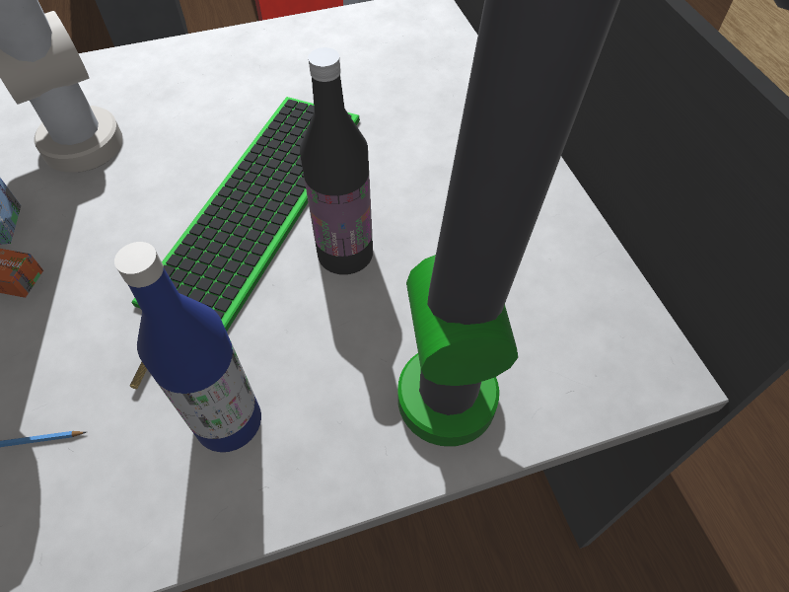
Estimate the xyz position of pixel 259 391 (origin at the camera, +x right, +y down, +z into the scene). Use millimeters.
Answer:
(-158, 112, 719)

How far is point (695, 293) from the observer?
719 millimetres

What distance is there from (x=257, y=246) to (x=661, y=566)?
1.077 meters

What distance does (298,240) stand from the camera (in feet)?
2.783

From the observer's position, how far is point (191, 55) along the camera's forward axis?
1.088m

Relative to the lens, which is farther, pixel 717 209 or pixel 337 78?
pixel 717 209

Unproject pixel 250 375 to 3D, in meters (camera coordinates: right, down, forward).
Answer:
(-0.172, 0.095, 0.731)

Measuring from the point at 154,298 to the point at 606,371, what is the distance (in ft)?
1.699

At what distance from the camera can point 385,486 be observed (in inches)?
25.82

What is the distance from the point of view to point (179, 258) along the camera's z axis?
0.810 m

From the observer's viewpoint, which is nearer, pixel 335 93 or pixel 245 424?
pixel 335 93

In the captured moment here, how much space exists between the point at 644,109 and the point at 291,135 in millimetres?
506

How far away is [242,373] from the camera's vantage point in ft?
2.012

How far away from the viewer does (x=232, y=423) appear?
24.84 inches

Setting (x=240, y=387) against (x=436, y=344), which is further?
(x=240, y=387)

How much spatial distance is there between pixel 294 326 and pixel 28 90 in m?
0.474

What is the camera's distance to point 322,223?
73.8 centimetres
